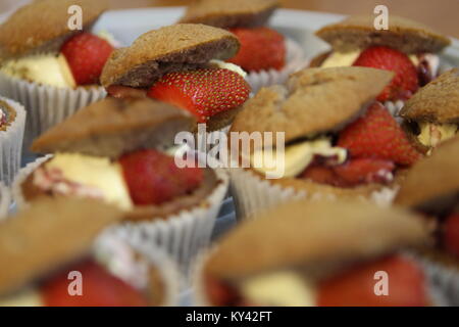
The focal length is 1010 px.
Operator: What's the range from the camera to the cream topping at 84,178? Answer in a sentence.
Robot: The range from the camera to the cream topping at 84,178 is 33.0 centimeters.
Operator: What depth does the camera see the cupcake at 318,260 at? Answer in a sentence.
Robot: The scene depth at the cupcake at 318,260 is 26.6 centimeters.
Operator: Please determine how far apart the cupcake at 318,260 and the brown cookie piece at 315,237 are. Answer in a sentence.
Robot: The cupcake at 318,260 and the brown cookie piece at 315,237 sit about 0.6 centimeters from each other.
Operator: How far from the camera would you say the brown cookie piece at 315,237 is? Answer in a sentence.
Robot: The z-distance from the camera to the brown cookie piece at 315,237 is 26.7 centimeters.
